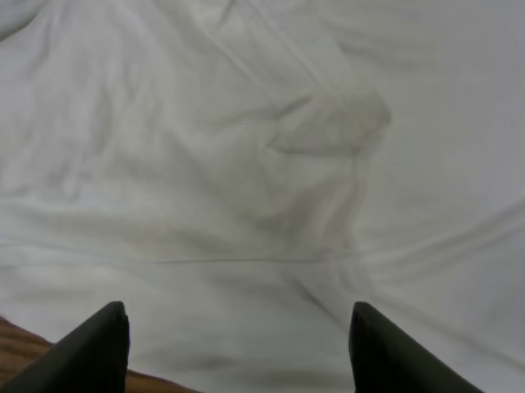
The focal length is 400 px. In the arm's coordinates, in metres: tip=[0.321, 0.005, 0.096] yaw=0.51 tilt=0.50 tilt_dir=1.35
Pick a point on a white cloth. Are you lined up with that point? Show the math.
White cloth: pixel (138, 165)
Spot straight below the gripper: (163, 229)
Error right in the picture ≈ -0.012 m
Error up in the picture ≈ 0.032 m
Picture right, in the arm's axes = (cos(yaw), sin(yaw)) = (cos(0.51), sin(0.51)) = (0.873, 0.488)
Picture up, in the arm's axes = (-sin(yaw), cos(yaw)) = (-0.488, 0.873)
Move = error right · picture right + error up · picture up = -0.012 · (0.873, 0.488) + 0.032 · (-0.488, 0.873) = (-0.026, 0.022) m
New position = tip + move = (0.321, 0.005) + (-0.026, 0.022) = (0.295, 0.027) m
Distance to move = √((-0.026)² + 0.022²) = 0.034 m
Lined up (within 0.02 m)? 0.034 ≥ 0.02, so no
